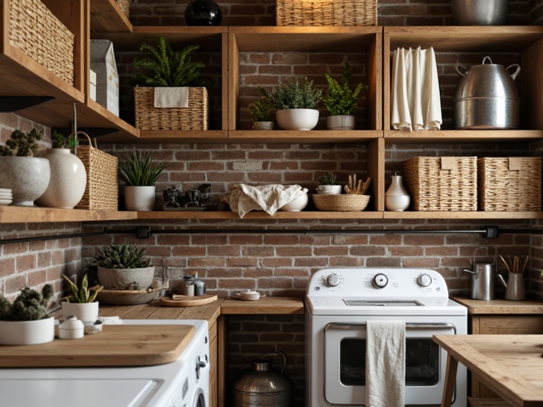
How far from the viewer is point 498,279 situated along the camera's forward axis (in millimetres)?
3576

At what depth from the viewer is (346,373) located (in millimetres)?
3160

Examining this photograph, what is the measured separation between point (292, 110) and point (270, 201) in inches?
21.1

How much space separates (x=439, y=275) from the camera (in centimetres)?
348

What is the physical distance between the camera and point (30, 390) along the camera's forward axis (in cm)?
150

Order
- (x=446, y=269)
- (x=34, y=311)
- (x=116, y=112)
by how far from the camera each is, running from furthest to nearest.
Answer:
(x=446, y=269) > (x=116, y=112) > (x=34, y=311)

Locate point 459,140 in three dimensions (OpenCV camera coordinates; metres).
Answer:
(1.11, -0.37, 3.50)

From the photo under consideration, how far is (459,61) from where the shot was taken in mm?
3662

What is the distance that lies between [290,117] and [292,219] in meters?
0.61

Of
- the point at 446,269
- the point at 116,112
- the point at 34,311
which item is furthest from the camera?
the point at 446,269

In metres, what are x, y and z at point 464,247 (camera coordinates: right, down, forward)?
(1.19, 0.27, 3.65)

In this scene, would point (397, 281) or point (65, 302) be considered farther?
point (397, 281)

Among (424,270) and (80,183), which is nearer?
(80,183)

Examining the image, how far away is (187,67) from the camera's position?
11.0 feet

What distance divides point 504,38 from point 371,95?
0.81 meters

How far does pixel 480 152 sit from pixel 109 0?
2.33 metres

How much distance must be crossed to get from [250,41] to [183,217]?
3.61 feet

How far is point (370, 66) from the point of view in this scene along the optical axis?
3537 millimetres

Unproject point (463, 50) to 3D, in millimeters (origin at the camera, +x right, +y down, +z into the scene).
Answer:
(1177, -943, 3639)

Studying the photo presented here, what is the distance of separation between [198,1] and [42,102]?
4.91ft

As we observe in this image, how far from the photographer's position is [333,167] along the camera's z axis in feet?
12.1

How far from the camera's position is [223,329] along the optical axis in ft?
11.1

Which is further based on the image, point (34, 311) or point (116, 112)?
point (116, 112)
